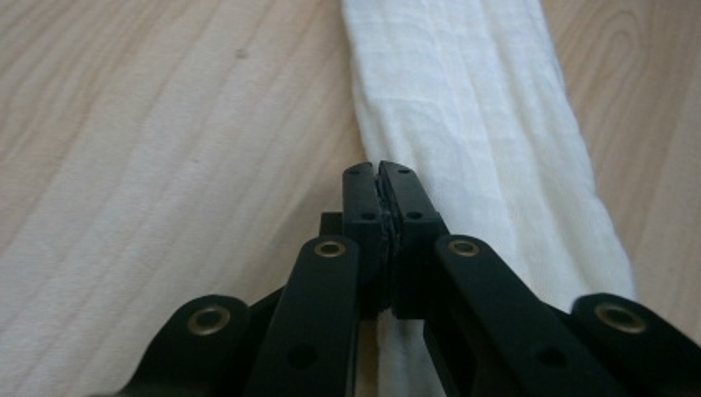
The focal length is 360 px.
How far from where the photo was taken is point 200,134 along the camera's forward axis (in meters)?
0.111

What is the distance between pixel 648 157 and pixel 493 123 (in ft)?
0.246

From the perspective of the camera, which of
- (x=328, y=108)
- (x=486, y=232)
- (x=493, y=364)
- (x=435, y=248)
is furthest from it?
(x=328, y=108)

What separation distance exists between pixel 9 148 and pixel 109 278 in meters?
0.048

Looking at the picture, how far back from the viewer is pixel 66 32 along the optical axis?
4.47 inches

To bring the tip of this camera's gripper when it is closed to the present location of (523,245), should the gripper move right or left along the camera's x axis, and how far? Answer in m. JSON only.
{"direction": "right", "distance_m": 0.040}

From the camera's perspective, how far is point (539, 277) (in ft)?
0.332

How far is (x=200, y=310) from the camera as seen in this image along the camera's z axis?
0.201 ft

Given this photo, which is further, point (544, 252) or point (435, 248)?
point (544, 252)

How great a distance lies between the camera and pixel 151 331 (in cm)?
9.3

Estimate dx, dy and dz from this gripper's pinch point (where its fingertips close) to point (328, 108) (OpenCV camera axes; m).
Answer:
(-0.017, -0.032, 0.010)

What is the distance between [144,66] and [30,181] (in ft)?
0.152

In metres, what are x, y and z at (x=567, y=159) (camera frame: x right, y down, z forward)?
(0.072, -0.013, 0.118)

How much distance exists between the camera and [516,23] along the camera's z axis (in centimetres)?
13.8

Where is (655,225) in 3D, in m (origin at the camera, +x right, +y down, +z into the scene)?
(0.111, 0.010, 0.130)

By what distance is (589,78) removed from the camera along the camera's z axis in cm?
14.6

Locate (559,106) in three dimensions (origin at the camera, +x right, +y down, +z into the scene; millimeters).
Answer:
(74, -33, 127)

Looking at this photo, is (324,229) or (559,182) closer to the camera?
(324,229)

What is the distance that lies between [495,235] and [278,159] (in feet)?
0.224

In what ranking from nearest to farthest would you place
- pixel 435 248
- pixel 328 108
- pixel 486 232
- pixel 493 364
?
1. pixel 493 364
2. pixel 435 248
3. pixel 486 232
4. pixel 328 108

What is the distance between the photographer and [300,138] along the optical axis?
0.381ft

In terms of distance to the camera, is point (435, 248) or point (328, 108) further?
point (328, 108)

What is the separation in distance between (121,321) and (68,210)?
1.35 inches

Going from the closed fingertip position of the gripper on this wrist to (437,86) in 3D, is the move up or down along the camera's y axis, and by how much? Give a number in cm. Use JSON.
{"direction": "up", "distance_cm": 3.8}

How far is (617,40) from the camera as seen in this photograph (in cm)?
15.6

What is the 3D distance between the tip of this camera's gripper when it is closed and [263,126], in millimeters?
45
